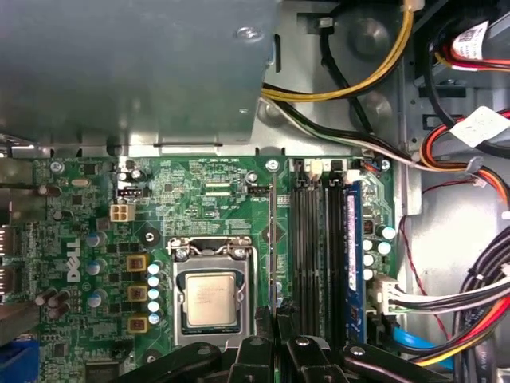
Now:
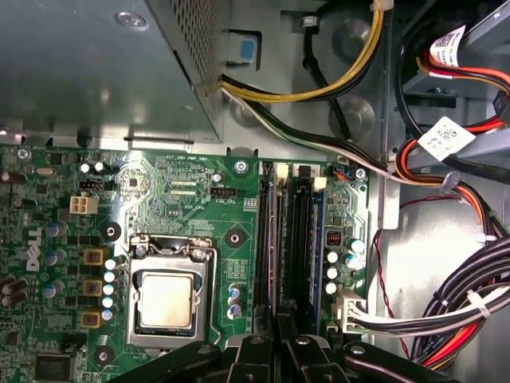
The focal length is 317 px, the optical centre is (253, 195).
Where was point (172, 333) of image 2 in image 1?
[218, 330]
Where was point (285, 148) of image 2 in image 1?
[311, 144]
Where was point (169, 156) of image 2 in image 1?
[202, 159]
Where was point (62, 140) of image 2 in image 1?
[91, 151]
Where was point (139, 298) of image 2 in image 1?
[184, 299]
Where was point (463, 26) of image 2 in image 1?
[485, 22]
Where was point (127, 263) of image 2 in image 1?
[169, 267]
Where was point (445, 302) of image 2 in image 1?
[480, 277]
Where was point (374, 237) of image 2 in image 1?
[400, 223]
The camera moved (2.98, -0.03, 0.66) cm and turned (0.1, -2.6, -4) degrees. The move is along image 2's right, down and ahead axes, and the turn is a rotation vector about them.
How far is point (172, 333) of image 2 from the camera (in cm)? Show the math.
Match in image 1: (218, 330)
Lens distortion: small
Without the rotation = (218, 330) rotated by (-0.1, 2.6, 4) degrees = (223, 328)
Disparity in x = 223 - 172 = 51 px
Pixels from centre = 223 - 253 = -30 px
Depth = (focal length · move right - pixels from centre · move ahead) / disparity = (317 · 2.98 - (-30) · 0.66) / 51 = (944.66 - (-19.8)) / 51 = 964.46 / 51 = 18.9 cm
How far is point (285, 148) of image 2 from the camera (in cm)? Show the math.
Match in image 1: (311, 144)
Lens distortion: small
Without the rotation = (311, 144) rotated by (-0.1, 2.6, 4) degrees = (329, 149)
Disparity in x = 329 - 285 = 44 px
Pixels from centre = 329 - 253 = 76 px
Depth = (focal length · move right - pixels from centre · move ahead) / disparity = (317 · 2.98 - 76 · 0.66) / 44 = (944.66 - 50.16) / 44 = 894.5 / 44 = 20.3 cm
